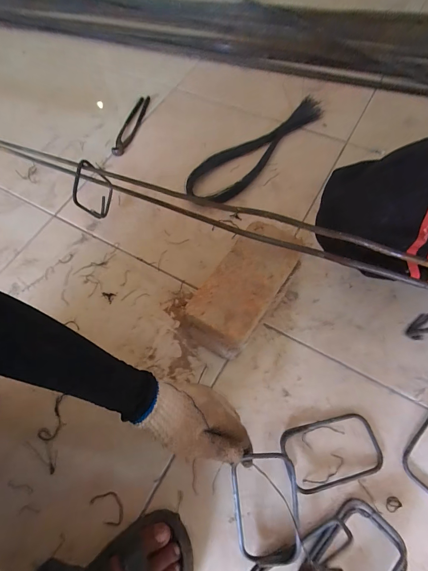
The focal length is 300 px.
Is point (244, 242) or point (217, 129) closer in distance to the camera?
point (244, 242)

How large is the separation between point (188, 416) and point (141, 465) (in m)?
0.17

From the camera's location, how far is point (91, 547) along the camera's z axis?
0.41 metres

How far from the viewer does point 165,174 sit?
30.50 inches

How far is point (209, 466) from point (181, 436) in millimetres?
142

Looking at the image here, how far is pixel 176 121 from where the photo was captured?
77.0cm

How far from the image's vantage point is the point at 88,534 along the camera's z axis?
422 millimetres

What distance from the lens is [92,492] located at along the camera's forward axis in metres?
0.45

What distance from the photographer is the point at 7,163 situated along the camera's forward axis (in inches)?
28.58

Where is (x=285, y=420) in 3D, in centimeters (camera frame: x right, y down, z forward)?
(11.3, 21.4, 47.0)

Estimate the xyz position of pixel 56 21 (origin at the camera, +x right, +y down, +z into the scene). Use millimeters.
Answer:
(-514, -862, 969)

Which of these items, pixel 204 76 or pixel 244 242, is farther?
pixel 204 76

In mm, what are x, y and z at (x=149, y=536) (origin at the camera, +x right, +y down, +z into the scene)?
(-86, 336, 396)

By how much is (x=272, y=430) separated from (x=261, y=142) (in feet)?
2.07

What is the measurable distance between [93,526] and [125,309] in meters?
0.33

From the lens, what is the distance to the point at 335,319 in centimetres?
53.7

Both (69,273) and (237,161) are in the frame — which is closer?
(69,273)

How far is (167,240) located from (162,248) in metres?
0.02

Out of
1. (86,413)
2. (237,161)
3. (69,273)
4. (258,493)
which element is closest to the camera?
(258,493)

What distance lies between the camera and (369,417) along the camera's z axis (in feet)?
1.52

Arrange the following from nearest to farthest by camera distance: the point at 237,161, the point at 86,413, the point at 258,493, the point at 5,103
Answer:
the point at 258,493 → the point at 86,413 → the point at 237,161 → the point at 5,103

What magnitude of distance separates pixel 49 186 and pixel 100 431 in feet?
1.80

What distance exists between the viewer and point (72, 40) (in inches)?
33.36
